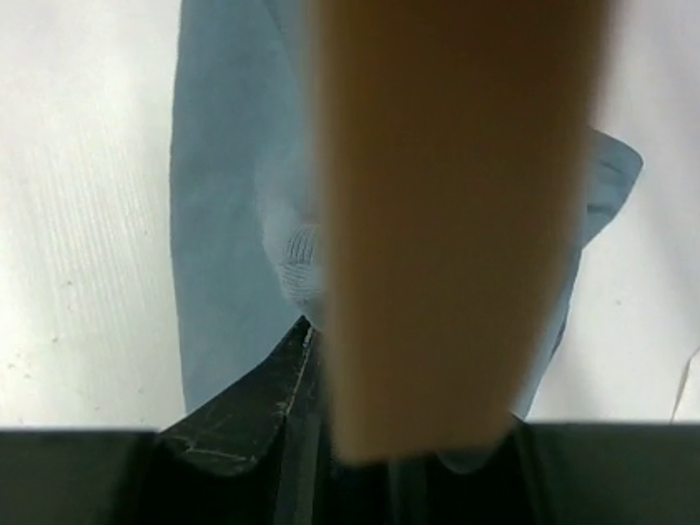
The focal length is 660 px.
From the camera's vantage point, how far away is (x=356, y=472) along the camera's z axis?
0.244ft

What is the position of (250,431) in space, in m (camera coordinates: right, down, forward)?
(-0.012, 0.020, 0.079)

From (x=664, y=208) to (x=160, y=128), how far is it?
386mm

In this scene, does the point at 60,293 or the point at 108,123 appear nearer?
the point at 60,293

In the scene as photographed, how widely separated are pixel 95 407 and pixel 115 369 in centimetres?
2.4

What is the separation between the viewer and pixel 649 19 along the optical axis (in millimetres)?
558

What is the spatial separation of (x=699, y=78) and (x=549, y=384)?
308 millimetres

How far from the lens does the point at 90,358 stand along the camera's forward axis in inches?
15.72

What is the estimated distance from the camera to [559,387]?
1.496 feet

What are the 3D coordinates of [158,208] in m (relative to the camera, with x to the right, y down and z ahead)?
(-0.126, -0.036, 0.430)

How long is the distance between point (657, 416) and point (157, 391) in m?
0.343

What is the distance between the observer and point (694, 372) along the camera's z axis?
1.561 ft

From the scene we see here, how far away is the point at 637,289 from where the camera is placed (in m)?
0.487

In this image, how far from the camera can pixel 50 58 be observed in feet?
1.443

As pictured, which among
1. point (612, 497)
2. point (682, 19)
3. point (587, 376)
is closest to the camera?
point (612, 497)

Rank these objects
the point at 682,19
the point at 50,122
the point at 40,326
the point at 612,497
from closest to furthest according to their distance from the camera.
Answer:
the point at 612,497, the point at 40,326, the point at 50,122, the point at 682,19

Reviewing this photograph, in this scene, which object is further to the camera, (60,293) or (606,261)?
(606,261)

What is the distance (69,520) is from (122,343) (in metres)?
0.396

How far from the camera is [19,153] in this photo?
420 millimetres

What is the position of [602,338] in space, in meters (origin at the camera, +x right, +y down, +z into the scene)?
(0.182, 0.054, 0.472)

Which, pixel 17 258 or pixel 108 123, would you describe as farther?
pixel 108 123

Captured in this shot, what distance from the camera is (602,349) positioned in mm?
469

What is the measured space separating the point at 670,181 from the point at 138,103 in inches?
16.18
